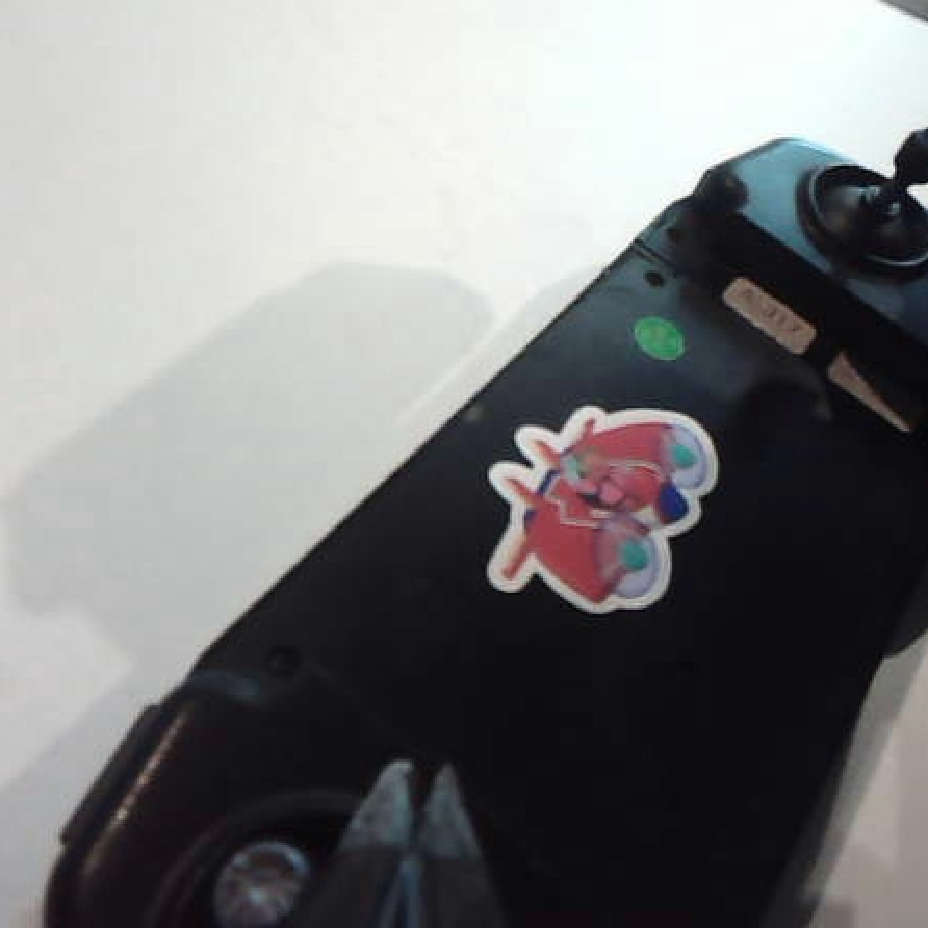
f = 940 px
Horizontally, the sticker at column 602, row 504 is offset from the gripper to the right.
